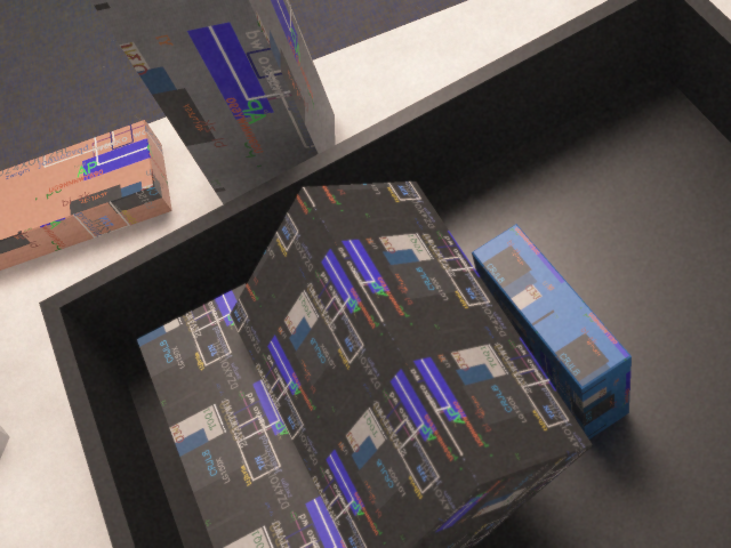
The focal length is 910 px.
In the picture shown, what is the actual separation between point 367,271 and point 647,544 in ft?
0.641

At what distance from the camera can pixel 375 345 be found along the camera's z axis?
0.366 m

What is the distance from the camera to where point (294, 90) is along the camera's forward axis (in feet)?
1.668

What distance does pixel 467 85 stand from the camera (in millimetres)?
506

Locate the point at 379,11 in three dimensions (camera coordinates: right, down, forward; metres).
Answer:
(0.024, -0.447, 1.557)

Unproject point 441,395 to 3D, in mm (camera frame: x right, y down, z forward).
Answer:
(29, 47, 350)

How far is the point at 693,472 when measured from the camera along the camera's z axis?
44.7 centimetres

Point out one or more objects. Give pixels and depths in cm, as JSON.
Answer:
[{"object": "box", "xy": [399, 371], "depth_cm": 35.6}]

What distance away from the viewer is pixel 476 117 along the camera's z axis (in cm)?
52.5

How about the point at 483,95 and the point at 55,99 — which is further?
the point at 55,99

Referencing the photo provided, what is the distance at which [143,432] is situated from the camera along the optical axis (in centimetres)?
52.6

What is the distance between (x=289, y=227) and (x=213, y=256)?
0.126 m

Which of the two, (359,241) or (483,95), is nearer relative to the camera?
(359,241)

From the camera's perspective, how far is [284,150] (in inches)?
21.36

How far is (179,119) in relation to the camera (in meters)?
0.515

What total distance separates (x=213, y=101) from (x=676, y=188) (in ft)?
0.881

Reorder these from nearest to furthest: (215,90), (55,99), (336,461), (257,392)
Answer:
(336,461) < (257,392) < (215,90) < (55,99)

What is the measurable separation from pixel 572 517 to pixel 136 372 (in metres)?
0.267
